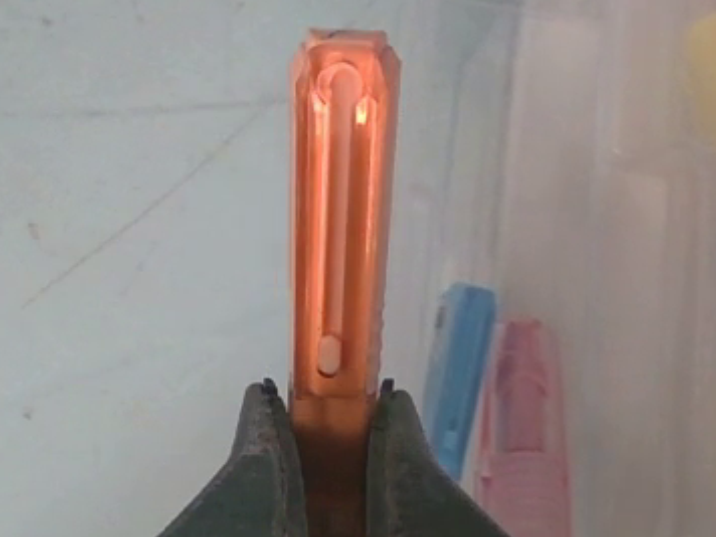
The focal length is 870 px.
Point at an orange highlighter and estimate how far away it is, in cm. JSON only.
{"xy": [344, 77], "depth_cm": 10.4}
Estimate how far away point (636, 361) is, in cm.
18.4
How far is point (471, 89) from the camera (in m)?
0.33
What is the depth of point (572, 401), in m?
0.23
